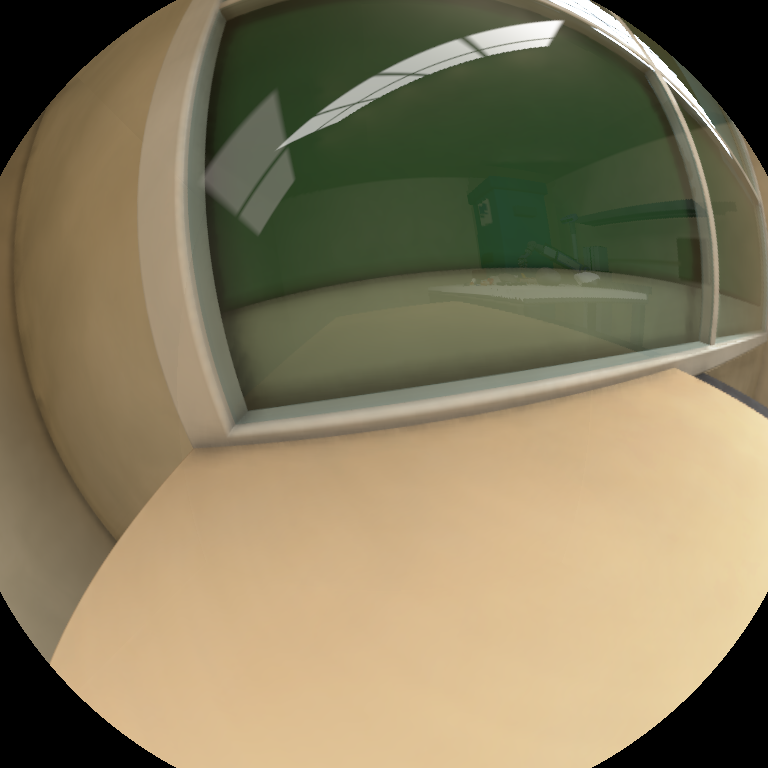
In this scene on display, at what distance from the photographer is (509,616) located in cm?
7.9

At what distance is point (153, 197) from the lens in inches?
6.23

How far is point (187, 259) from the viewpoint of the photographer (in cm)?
19.8

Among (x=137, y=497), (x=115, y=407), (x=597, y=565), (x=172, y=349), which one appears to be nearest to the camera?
(x=597, y=565)

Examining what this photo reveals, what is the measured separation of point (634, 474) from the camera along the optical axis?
0.128 m

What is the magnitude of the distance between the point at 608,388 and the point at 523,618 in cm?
30.7

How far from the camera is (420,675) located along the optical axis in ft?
0.199

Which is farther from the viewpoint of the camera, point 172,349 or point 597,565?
point 172,349

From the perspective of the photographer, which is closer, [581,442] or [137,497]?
[581,442]

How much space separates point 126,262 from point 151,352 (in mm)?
173

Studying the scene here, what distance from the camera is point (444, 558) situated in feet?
0.397

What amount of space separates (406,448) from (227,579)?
17.8 centimetres

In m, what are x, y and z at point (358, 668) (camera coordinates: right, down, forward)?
(-0.011, 0.125, 0.066)

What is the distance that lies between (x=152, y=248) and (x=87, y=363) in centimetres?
43.6

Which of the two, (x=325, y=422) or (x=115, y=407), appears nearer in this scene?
(x=325, y=422)

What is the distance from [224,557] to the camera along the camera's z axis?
12.7 cm

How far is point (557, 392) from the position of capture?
25.9 centimetres

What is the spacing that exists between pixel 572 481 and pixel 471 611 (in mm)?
119

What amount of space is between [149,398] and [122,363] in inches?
3.73

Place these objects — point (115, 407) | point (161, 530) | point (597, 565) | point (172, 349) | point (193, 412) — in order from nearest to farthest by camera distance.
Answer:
point (597, 565) < point (161, 530) < point (172, 349) < point (193, 412) < point (115, 407)

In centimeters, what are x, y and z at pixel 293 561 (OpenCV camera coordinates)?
(-5.5, 10.8, 12.8)

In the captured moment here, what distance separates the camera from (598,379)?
0.842 feet

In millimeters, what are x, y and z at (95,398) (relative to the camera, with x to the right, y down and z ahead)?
(-665, 33, 341)
